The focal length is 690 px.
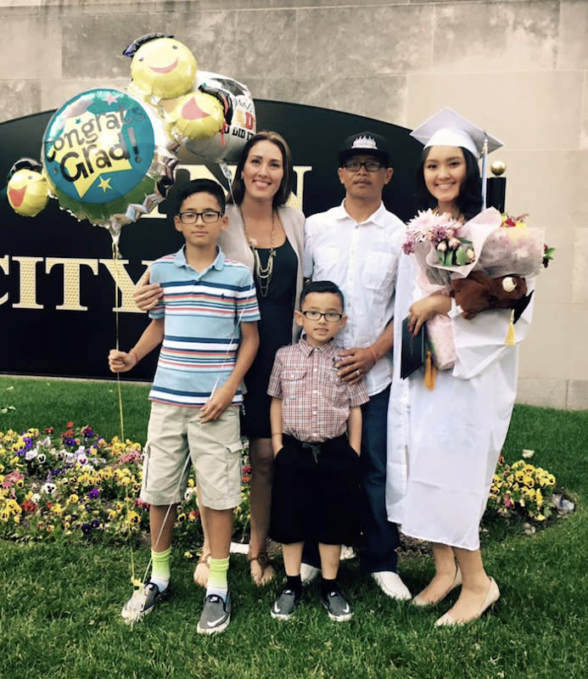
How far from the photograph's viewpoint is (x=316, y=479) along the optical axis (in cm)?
280

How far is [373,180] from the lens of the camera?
9.80 ft

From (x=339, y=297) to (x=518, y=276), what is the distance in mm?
721

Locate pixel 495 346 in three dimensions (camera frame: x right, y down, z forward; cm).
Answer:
(76, 3, 260)

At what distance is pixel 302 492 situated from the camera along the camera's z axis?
2.81 meters

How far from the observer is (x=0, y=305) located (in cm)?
518

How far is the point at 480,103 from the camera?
5.74m

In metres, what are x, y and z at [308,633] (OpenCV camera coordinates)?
(0.05, 1.12, 2.63)

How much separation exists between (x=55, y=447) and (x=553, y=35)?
505 cm

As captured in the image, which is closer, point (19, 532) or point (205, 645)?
point (205, 645)

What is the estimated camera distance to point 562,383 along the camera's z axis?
19.4 ft

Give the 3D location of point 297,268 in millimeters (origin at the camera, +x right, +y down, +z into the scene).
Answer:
(15, -311, 3031)

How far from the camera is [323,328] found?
9.34 ft

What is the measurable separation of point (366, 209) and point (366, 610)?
1694 mm

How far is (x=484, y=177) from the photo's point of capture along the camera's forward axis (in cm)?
266

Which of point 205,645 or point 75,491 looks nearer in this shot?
point 205,645

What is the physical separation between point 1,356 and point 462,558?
12.6 ft

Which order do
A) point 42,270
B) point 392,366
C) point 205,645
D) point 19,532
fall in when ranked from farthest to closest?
point 42,270 → point 19,532 → point 392,366 → point 205,645

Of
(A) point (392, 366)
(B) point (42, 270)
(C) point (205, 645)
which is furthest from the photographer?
(B) point (42, 270)

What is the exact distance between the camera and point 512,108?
5695 mm

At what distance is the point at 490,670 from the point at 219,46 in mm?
5294

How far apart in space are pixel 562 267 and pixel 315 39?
283 centimetres

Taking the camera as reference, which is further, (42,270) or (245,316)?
(42,270)
